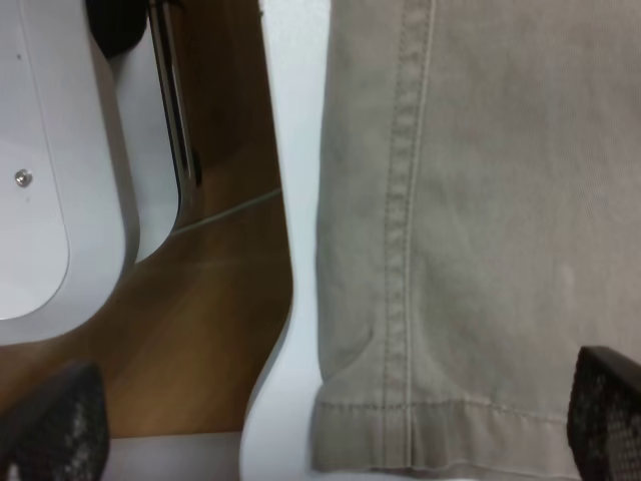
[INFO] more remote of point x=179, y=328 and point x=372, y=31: Point x=179, y=328.
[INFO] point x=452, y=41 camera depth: 17.4cm.
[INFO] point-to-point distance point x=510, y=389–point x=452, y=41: 10.9cm.
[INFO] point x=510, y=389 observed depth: 19.7cm.
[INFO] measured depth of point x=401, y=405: 19.6cm.
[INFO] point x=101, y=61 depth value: 36.7cm.
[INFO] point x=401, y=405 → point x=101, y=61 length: 28.2cm.
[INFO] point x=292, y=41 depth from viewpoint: 17.4cm.
